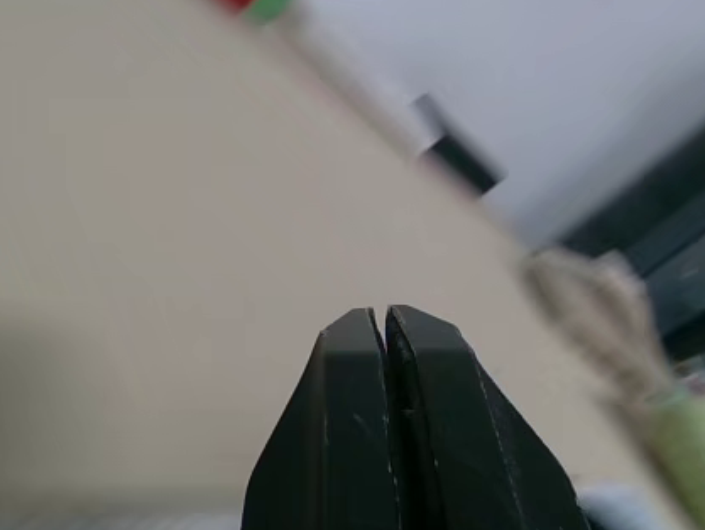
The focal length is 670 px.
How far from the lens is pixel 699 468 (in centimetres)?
51.4

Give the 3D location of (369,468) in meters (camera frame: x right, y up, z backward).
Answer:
(0.002, -0.019, -0.063)

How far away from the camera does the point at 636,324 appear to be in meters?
0.694

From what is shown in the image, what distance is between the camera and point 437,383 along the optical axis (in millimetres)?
73

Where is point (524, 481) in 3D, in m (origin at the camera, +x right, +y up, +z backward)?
(0.016, -0.021, -0.064)

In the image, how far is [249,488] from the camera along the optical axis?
2.62 inches

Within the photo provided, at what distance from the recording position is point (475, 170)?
813 mm

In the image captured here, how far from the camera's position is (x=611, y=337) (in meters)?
0.663

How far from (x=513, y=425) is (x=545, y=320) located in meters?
0.575

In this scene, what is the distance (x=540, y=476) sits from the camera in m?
0.066

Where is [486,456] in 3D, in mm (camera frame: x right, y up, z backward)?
(13, -19, -65)

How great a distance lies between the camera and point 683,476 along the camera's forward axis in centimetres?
51.8

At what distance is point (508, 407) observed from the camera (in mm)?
73
